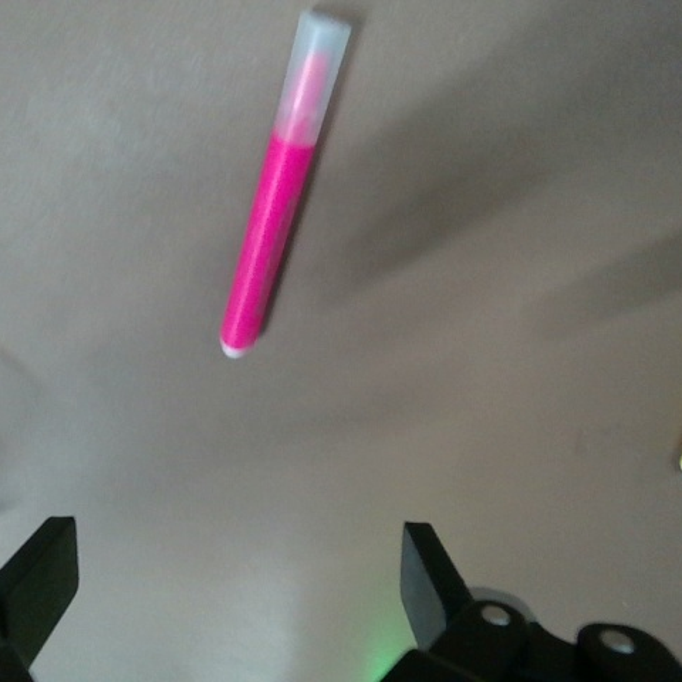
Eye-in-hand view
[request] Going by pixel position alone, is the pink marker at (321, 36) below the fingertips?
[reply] no
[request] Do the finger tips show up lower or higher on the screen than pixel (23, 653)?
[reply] higher
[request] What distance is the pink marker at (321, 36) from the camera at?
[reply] about 16 centimetres
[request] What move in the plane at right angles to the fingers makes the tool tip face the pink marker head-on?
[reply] right: 2 centimetres, up: 15 centimetres
